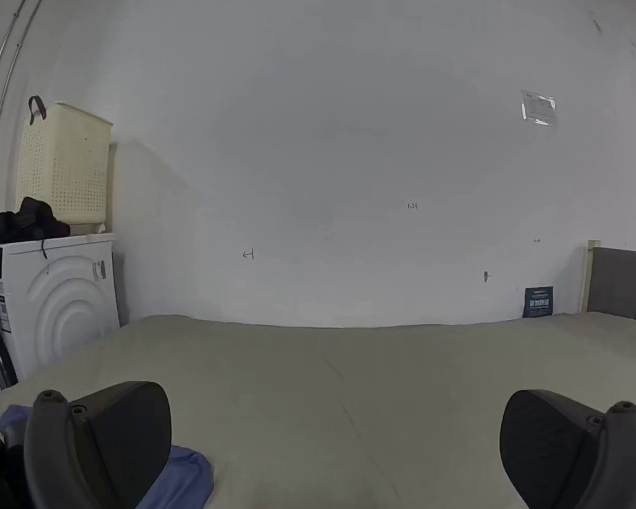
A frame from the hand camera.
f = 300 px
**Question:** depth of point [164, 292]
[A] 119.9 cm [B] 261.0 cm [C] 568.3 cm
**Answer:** A

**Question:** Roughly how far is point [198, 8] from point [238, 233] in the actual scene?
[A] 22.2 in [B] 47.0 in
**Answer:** B

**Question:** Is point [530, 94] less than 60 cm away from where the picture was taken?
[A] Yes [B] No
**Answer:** B

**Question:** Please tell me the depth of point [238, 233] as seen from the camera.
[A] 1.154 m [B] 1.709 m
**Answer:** A

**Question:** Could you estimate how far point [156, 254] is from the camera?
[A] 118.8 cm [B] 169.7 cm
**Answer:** A

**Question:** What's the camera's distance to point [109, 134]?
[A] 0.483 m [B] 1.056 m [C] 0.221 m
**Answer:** B

